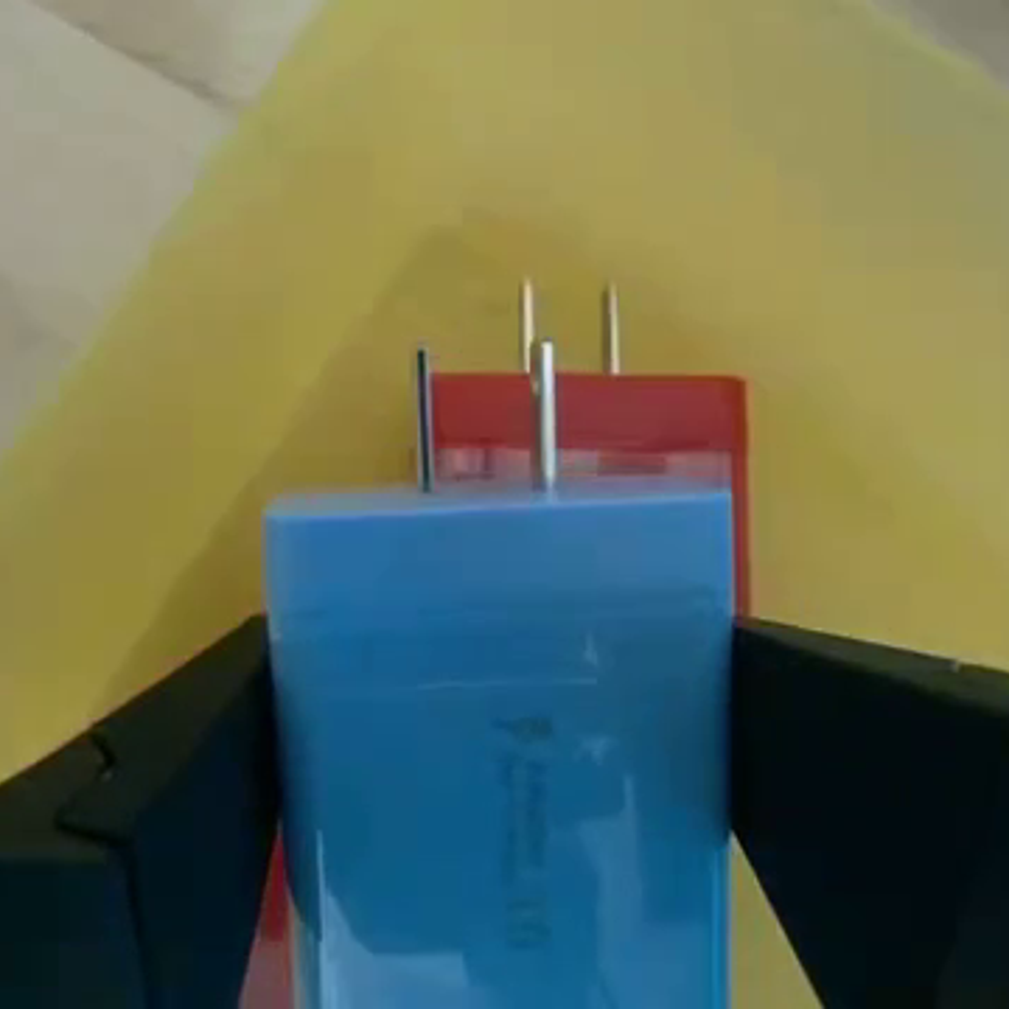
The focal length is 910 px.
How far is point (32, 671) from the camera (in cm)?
14.5
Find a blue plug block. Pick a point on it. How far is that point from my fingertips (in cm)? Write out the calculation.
Where the fingertips would meet: pixel (500, 656), depth ≈ 10.9 cm
Blue plug block: pixel (503, 620), depth ≈ 8.5 cm
Ahead = object depth - fingertip depth = 8.5 - 10.9 = -2.4 cm
Right of the fingertips ≈ -0.2 cm
Down from the fingertips ≈ -0.7 cm
Total distance = sqrt(ahead^2 + right^2 + down^2) = sqrt((-2.4)^2 + (-0.2)^2 + (-0.7)^2) = 2.5 cm
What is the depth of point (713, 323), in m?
0.154
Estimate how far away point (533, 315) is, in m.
0.153
